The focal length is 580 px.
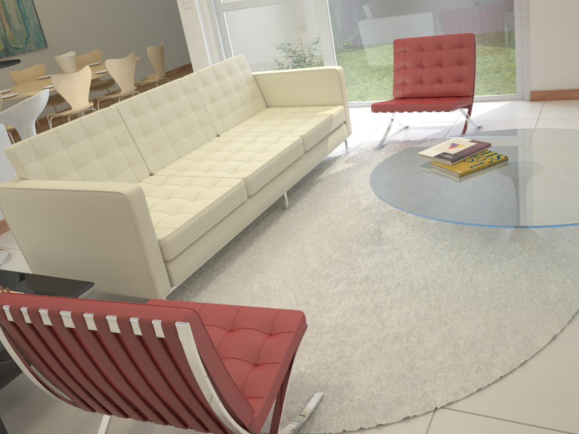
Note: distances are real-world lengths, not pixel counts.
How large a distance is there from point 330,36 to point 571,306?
14.2ft

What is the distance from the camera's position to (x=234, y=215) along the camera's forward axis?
11.0 feet

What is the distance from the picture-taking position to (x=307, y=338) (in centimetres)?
261

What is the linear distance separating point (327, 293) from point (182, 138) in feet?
5.77

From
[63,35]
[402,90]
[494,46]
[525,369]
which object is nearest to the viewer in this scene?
[525,369]

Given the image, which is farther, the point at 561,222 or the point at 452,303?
the point at 452,303

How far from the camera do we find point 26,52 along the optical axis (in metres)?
8.11

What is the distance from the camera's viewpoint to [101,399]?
1.87m

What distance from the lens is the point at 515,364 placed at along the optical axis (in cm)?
223

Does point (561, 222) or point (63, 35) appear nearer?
point (561, 222)

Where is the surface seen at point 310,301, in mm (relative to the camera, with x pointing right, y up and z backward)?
(104, -421, -2888)

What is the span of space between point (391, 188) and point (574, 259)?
0.95 m

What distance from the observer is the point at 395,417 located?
210 cm

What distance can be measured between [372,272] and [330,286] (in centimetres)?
24

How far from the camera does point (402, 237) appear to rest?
3.32 meters

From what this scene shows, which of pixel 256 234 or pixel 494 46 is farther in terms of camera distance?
pixel 494 46

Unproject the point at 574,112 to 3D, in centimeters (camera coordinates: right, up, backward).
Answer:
(244, 90, -484)

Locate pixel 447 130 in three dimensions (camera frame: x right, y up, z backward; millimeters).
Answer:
(1380, 758, -4987)

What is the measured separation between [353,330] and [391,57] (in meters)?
3.97

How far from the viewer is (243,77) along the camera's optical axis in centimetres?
479

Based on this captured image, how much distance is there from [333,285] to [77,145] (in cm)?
169

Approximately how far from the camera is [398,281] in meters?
2.91

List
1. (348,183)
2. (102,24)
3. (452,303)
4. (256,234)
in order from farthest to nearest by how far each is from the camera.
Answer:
(102,24) → (348,183) → (256,234) → (452,303)
